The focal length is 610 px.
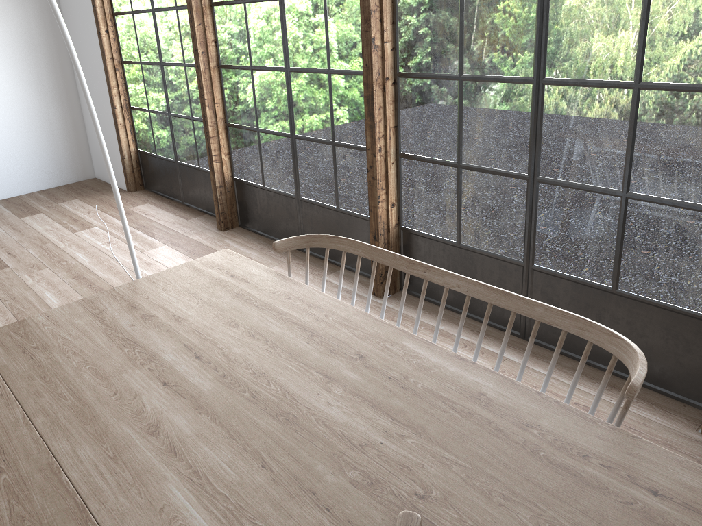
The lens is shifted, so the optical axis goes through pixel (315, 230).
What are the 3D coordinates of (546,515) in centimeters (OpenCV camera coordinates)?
(42, 52, 110)

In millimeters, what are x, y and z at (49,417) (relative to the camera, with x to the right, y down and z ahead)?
(-653, 458, 1483)

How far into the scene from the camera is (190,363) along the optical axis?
1664 mm

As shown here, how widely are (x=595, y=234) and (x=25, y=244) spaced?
4.24 m

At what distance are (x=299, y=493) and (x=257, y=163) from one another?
136 inches

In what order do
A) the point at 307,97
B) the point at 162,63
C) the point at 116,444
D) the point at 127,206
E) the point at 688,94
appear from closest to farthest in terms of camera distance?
the point at 116,444 < the point at 688,94 < the point at 307,97 < the point at 162,63 < the point at 127,206

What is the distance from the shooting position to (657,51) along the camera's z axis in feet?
7.24

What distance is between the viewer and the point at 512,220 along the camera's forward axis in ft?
9.48

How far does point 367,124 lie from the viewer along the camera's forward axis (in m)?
3.25

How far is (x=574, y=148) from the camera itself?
255 cm

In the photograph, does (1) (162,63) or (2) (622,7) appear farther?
(1) (162,63)

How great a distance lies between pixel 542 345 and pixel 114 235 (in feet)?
11.3

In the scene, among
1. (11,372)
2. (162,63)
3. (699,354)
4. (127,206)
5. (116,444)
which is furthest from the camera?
(127,206)

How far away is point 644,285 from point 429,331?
106 cm

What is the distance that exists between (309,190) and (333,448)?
2861mm

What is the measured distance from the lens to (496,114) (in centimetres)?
279

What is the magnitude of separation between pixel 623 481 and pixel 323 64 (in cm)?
291

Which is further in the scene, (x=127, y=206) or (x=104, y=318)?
(x=127, y=206)

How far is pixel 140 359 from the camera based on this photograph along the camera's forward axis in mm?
1705

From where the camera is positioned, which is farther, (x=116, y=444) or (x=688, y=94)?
(x=688, y=94)

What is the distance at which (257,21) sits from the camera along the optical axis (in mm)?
3989

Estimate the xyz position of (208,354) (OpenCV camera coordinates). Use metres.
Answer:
(-0.30, 0.35, 1.70)

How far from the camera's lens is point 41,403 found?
154 centimetres
